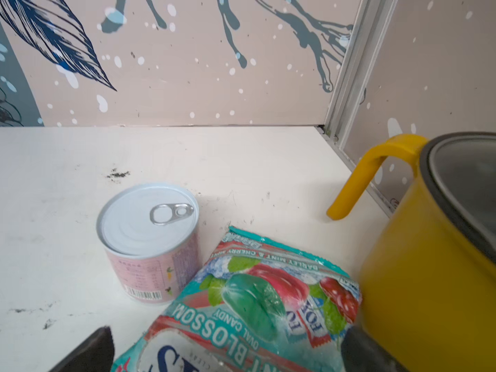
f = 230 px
the can depth:
156 mm
TCP to the candy bag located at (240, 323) along tool axis:
38 mm
the can left-right relation to gripper:
left
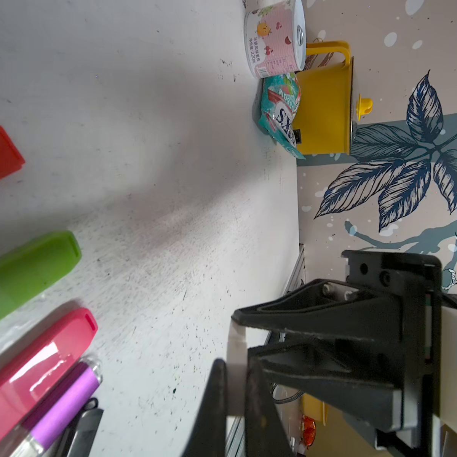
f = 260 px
the white cap located at (236, 355) depth:
93 mm
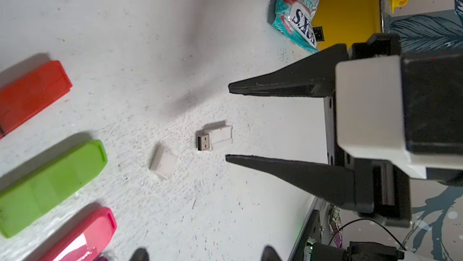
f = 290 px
the snack packet located at (298, 15) depth:
408 mm
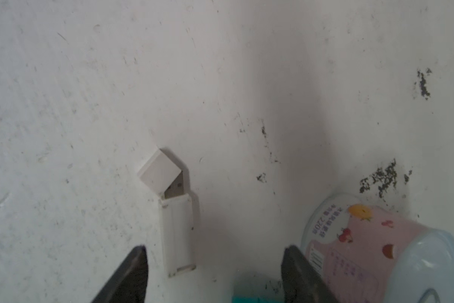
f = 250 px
the white usb drive located at (177, 235) depth:
140 mm
